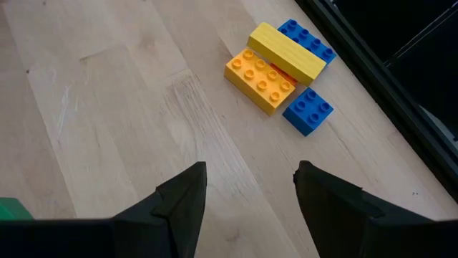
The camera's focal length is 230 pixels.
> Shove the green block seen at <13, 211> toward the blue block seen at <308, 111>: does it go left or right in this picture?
Right.
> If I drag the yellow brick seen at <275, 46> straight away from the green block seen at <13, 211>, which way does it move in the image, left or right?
Right.
